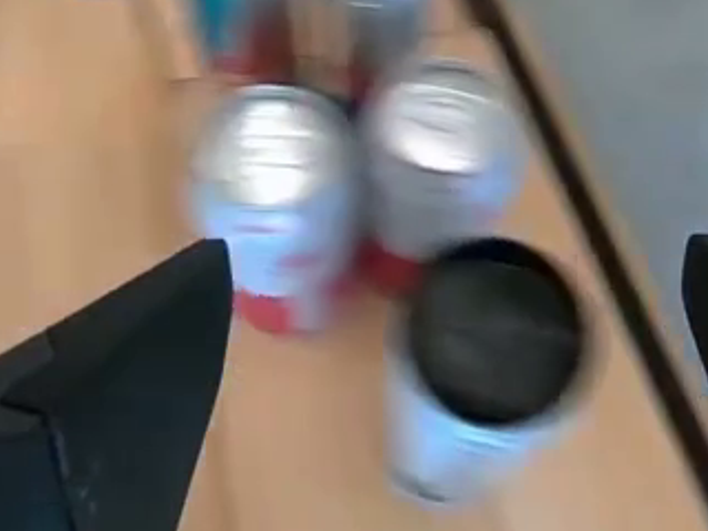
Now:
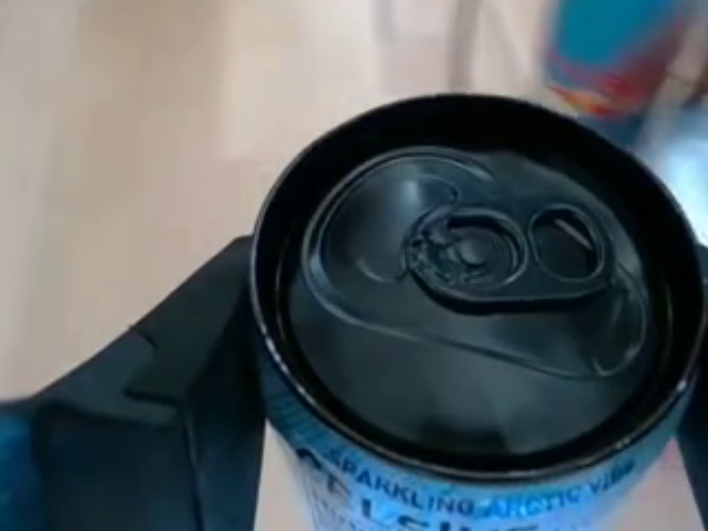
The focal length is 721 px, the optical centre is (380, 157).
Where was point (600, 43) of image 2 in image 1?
[214, 38]
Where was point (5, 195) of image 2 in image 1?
out of view
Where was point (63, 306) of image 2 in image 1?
out of view
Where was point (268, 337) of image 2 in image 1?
on the gripper
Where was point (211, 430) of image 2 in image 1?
on the gripper
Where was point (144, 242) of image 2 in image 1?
out of view
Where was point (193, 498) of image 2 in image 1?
on the gripper
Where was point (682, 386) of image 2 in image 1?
on the gripper
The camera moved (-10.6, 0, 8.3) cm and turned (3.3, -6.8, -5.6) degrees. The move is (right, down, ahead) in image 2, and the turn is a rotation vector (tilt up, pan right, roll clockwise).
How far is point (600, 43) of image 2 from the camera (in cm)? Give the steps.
Same point in image 1: (214, 38)
Lens distortion: small
Corrected for the turn = (214, 38) rotated by (-3.3, 6.8, 5.6) degrees = (313, 71)
Parallax in x = 313 − 600 = -287 px
Pixels from centre = 313 − 380 = -67 px
Depth = (focal length × move right − pixels from centre × move ahead) / parallax = (721 × (-10.6) − (-67) × 8.3) / (-287) = (-7642.6 − (-556.1)) / (-287) = -7086.5 / (-287) = 24.7 cm
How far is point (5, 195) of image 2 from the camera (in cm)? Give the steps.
Same point in image 1: out of view, so can't triangulate
Estimated depth ≈ 37.9 cm
